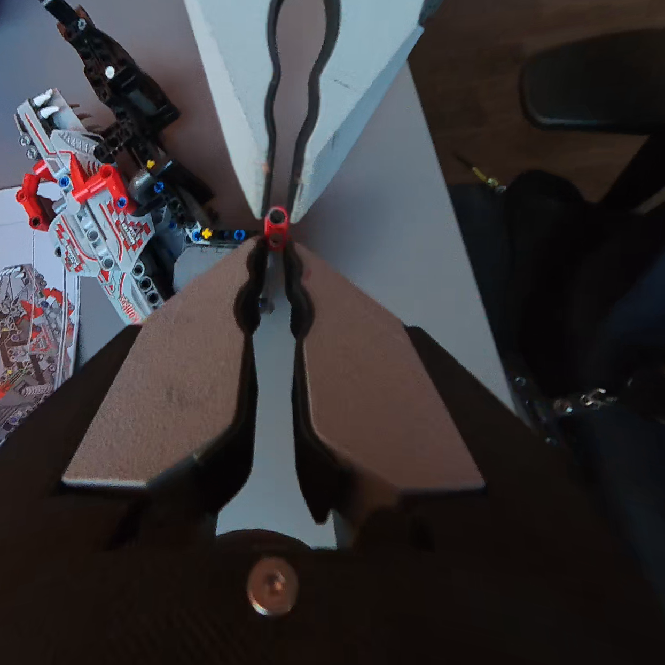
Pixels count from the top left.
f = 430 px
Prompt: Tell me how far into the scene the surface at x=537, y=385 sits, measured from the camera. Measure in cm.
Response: 31.6 centimeters

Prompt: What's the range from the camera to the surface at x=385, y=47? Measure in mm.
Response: 108 millimeters

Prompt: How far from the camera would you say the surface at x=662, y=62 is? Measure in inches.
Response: 13.5 inches

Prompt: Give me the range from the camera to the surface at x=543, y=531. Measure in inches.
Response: 2.6 inches

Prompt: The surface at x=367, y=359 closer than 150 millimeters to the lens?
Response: yes

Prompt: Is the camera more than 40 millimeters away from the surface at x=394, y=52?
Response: yes

